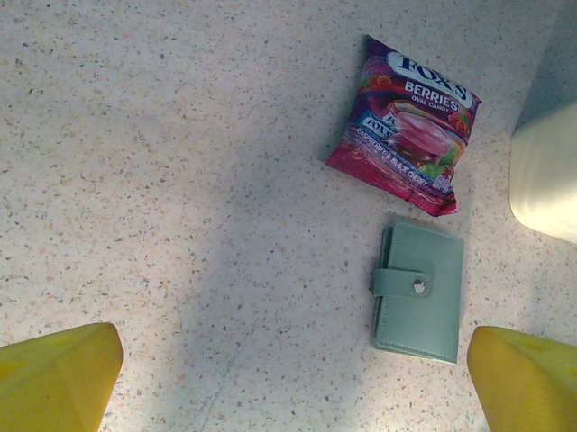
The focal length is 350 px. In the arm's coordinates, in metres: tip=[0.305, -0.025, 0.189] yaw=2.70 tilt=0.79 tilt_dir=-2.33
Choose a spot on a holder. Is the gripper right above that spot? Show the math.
Holder: at (418, 310)
Where the gripper would land: (221, 323)
Offset right in the image ≈ 0.153 m
Offset up in the image ≈ 0.011 m
Image right, in the arm's axes = (cos(yaw), sin(yaw)) = (cos(2.70), sin(2.70)) = (-0.904, 0.427)
Image up, in the arm's axes = (-sin(yaw), cos(yaw)) = (-0.427, -0.904)
Move = offset right × image right + offset up × image up = 0.153 × (-0.904, 0.427) + 0.011 × (-0.427, -0.904) = (-0.143, 0.055) m
New position = tip + move = (0.305, -0.025) + (-0.143, 0.055) = (0.162, 0.030) m
Length of the move = √((-0.143)² + 0.055²) = 0.153 m
Lined up (within 0.02 m)? 0.153 ≥ 0.02, so no
